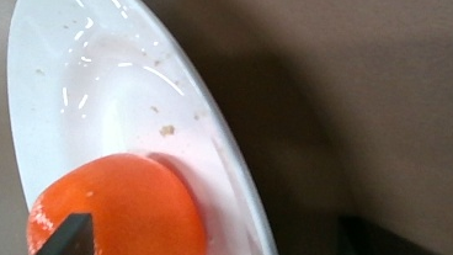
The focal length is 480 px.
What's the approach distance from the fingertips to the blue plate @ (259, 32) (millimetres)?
I don't see any blue plate in this image.
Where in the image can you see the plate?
(100, 81)
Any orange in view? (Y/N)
Y
